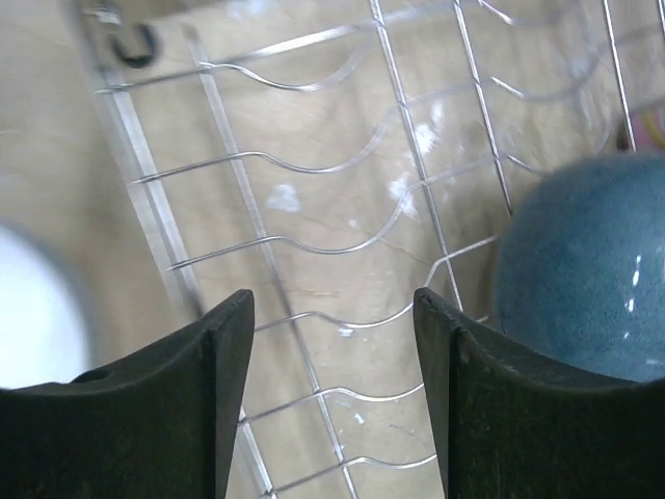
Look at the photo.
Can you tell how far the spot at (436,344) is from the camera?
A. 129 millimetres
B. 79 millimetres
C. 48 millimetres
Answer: A
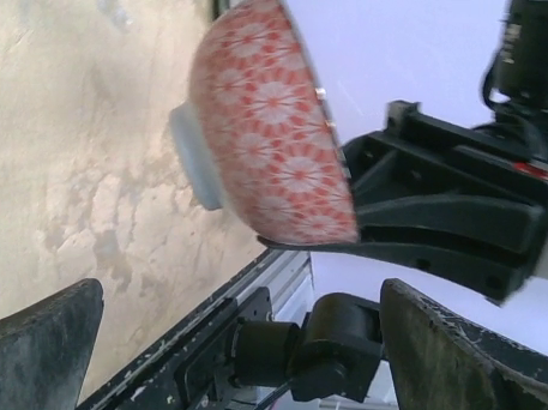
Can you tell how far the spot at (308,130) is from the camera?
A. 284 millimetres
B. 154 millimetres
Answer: B
